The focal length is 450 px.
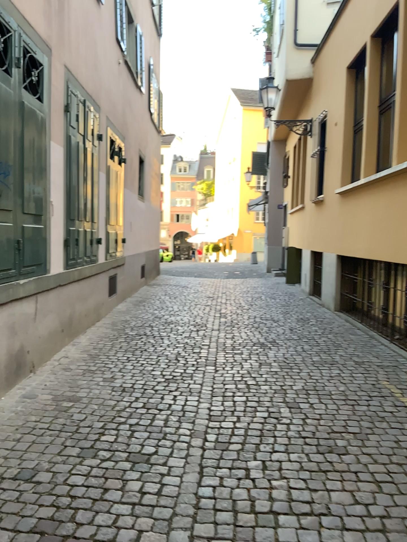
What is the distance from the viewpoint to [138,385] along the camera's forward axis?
3.91 metres

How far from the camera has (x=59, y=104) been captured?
4.78 metres

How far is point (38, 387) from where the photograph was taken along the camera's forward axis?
12.4 feet

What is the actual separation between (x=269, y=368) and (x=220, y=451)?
1697 mm

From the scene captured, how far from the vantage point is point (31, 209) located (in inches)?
158

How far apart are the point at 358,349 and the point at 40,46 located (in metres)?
4.42

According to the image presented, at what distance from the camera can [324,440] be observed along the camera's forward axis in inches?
115

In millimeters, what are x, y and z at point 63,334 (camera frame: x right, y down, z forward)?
(-1496, 748, 4891)

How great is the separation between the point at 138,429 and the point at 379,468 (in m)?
1.52

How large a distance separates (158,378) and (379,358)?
2.30m

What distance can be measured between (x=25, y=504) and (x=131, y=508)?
51 centimetres

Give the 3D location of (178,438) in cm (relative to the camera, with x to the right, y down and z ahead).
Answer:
(-16, 113, 296)

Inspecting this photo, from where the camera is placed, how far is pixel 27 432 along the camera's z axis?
298 cm

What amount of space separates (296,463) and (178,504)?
765mm

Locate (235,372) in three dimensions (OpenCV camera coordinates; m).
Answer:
(0.31, 1.02, 4.30)

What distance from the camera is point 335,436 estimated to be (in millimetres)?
2971

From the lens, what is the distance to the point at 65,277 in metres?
4.95

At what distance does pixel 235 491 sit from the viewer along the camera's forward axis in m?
2.34
